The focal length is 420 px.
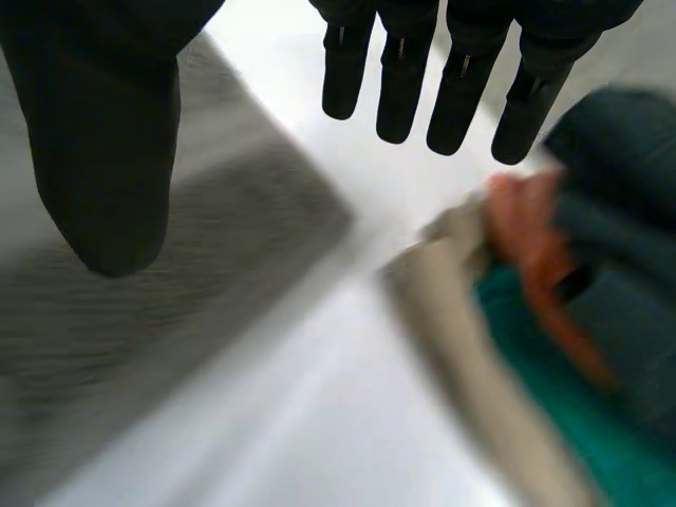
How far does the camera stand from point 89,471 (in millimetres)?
127

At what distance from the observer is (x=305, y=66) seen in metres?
0.318

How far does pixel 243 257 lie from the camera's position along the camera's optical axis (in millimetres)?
200

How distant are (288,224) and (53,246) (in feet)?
0.364

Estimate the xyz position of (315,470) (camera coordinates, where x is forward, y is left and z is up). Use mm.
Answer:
(172, 8, -92)

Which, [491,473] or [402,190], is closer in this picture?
[491,473]

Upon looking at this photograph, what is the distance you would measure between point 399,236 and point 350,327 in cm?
9.4

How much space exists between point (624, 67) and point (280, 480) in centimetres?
57.6

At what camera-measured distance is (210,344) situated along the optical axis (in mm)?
170

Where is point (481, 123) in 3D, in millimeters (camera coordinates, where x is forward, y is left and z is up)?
(540, -191, 165)

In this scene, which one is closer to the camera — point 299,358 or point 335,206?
point 299,358

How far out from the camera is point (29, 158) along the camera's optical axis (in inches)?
6.27

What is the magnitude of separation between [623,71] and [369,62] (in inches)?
12.84

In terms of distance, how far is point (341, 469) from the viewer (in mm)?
180

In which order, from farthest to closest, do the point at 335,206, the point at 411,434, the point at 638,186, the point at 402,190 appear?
the point at 402,190 > the point at 335,206 > the point at 411,434 > the point at 638,186

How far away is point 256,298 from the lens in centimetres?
19.4

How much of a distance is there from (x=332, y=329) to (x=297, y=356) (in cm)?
2.7

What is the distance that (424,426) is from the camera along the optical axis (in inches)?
8.68

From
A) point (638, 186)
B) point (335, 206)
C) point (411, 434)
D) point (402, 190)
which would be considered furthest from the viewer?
point (402, 190)

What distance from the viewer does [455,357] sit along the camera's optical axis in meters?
0.217

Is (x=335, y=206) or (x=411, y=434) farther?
(x=335, y=206)

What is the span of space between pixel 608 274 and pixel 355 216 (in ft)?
0.475

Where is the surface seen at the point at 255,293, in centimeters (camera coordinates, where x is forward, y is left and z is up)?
(19.5, 3.7, -2.0)
